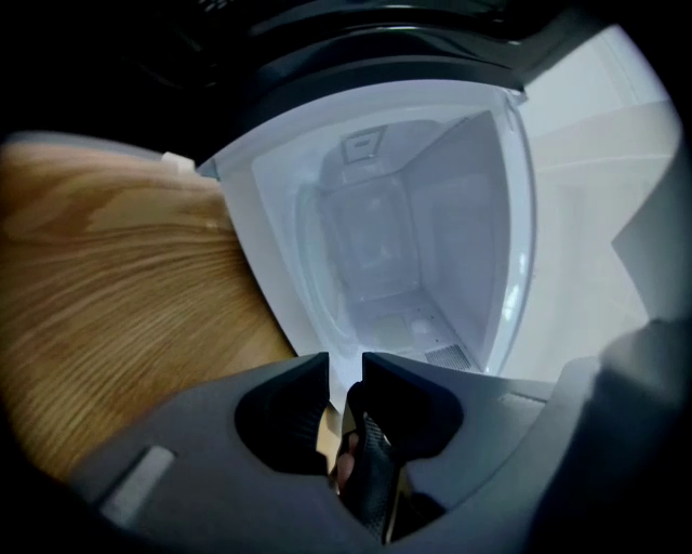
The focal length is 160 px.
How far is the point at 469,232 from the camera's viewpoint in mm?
152

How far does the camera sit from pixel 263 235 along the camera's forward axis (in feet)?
0.31

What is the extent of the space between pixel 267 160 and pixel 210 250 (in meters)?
0.07

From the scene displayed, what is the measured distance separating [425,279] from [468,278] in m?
0.16

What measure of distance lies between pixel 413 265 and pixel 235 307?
340 mm

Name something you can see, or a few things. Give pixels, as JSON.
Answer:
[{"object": "plate", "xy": [324, 280]}]

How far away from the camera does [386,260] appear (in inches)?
13.86

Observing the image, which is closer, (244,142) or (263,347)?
(244,142)

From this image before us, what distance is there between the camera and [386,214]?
0.32 m

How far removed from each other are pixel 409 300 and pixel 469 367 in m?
0.18

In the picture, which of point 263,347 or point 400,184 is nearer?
point 263,347

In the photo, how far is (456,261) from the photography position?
0.20 m

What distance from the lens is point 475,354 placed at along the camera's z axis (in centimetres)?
17.4

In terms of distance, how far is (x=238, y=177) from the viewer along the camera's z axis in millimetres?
79

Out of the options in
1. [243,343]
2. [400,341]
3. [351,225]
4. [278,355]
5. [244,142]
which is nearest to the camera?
[244,142]

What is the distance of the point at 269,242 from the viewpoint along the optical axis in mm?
95

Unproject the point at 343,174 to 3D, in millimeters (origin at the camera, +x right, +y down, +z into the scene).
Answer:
(-3, -173, 259)

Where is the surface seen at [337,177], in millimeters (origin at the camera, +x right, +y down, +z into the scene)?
(-13, -168, 261)
